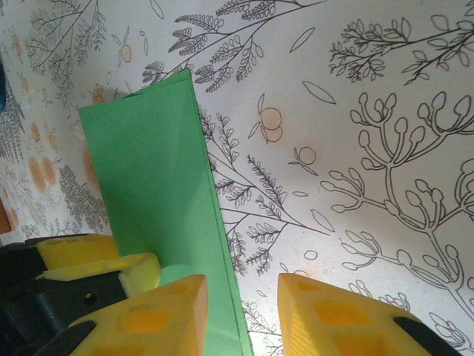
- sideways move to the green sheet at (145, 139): 2.1 in left
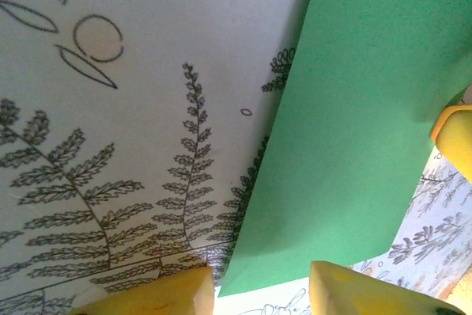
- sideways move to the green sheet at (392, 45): 1.5 in right
